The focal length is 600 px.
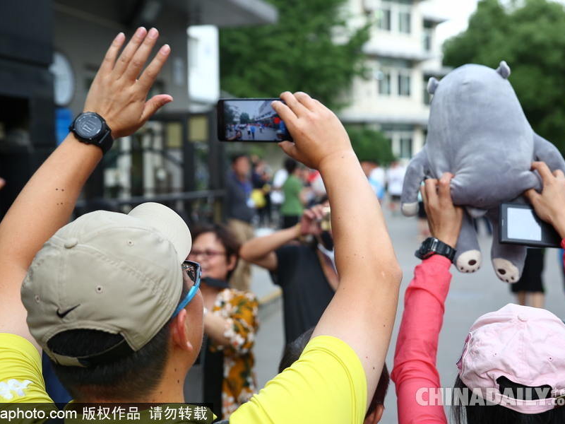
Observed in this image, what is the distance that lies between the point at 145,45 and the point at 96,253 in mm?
780

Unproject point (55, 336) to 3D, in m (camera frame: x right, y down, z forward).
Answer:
(-0.45, 0.25, 1.21)

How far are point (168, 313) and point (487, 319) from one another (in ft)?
2.78

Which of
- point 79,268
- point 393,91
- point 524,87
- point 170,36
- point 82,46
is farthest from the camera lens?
point 393,91

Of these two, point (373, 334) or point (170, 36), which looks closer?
point (373, 334)

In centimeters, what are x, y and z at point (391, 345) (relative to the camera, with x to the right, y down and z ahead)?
(113, 138, 620)

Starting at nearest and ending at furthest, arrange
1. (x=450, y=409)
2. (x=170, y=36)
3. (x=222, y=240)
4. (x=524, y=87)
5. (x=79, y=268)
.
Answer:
(x=79, y=268)
(x=450, y=409)
(x=222, y=240)
(x=170, y=36)
(x=524, y=87)

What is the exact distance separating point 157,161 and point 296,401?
9.52 metres

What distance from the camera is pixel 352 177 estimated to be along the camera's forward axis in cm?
145

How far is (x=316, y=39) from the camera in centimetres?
3155

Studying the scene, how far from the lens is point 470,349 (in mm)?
1527

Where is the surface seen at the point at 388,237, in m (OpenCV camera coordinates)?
(0.26, 0.06, 1.46)

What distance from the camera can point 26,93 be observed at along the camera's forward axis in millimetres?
5202

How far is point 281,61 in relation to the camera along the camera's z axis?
30147 mm

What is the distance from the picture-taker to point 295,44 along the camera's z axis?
99.9 feet

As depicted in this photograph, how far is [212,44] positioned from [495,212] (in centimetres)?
1636

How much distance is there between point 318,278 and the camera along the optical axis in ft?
11.7

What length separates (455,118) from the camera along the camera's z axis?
1.99 m

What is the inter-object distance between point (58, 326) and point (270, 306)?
6.92 m

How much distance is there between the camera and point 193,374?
9.94ft

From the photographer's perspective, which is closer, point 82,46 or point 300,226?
point 300,226

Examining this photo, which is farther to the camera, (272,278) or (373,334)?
(272,278)

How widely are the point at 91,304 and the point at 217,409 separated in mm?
2197
